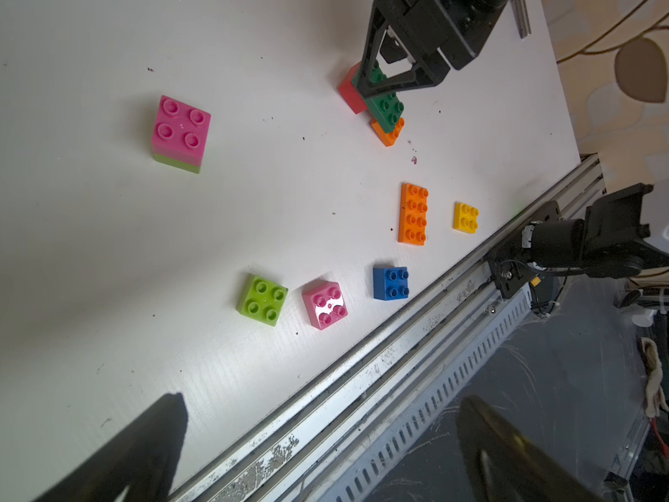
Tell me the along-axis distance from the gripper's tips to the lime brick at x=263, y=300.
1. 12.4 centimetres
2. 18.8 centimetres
1
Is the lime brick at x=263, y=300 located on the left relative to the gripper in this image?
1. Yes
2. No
1
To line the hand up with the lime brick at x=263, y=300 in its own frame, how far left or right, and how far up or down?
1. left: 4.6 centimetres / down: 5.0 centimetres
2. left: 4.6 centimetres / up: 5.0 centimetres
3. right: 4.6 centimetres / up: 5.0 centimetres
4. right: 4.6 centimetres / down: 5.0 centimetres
1
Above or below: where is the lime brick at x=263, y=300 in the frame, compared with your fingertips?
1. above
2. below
1
